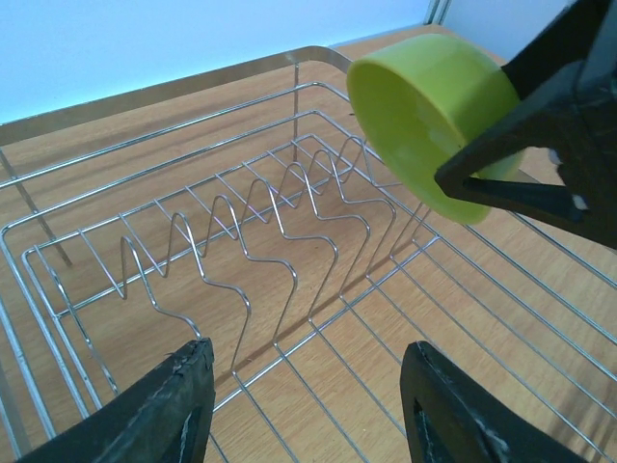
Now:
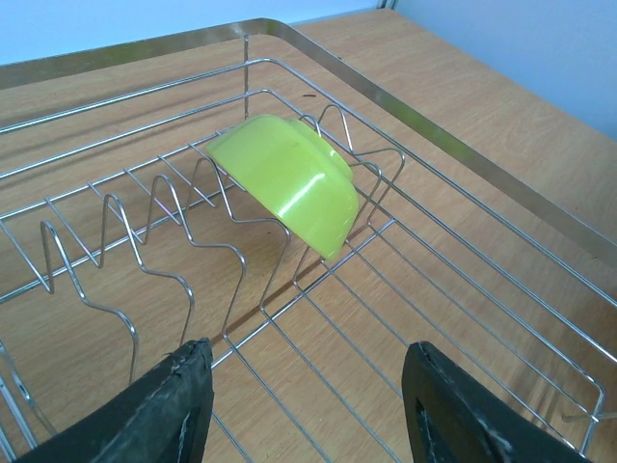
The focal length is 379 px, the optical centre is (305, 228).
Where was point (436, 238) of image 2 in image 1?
[482, 256]
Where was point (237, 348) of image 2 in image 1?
[286, 356]
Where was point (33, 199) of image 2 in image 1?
[108, 213]
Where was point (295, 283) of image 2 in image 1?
[341, 296]
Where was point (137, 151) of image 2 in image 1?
[196, 170]
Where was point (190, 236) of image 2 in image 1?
[245, 250]
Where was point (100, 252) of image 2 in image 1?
[166, 262]
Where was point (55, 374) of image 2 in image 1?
[126, 371]
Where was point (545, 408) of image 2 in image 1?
[599, 436]
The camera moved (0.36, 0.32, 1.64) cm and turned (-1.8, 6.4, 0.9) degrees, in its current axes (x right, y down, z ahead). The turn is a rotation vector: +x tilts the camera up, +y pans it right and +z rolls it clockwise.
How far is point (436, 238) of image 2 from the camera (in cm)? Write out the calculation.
Same point in image 1: (482, 256)
Lens distortion: small
Without the rotation = (482, 256) rotated by (1.8, -6.4, -0.9) degrees = (433, 241)
Disparity in x = 433 - 436 = -3 px, too small to triangulate
Depth by eye: about 36.2 cm
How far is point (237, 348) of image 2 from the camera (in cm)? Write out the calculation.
Same point in image 1: (286, 356)
Lens distortion: small
Without the rotation = (286, 356) rotated by (1.8, -6.4, -0.9) degrees = (245, 345)
Disparity in x = 245 - 237 = 8 px, too small to triangulate
Depth by eye: about 25.5 cm
